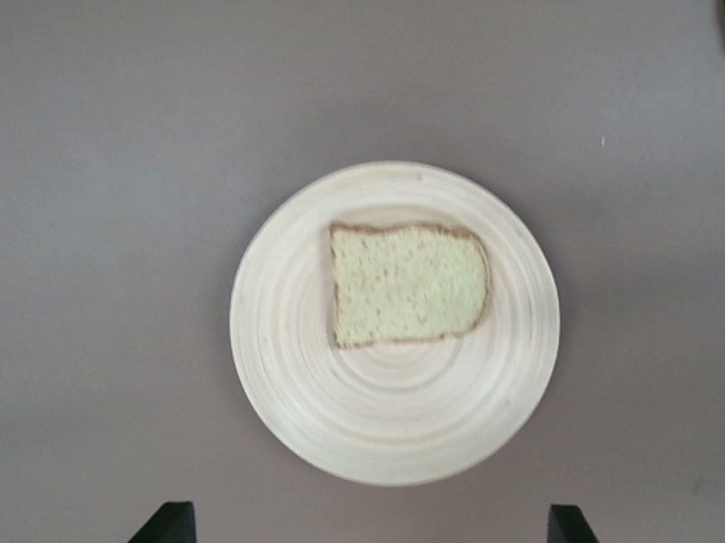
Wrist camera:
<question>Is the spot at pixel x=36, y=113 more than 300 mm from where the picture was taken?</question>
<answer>yep</answer>
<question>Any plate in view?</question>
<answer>yep</answer>
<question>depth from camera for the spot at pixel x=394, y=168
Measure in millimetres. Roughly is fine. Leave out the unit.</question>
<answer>555</answer>
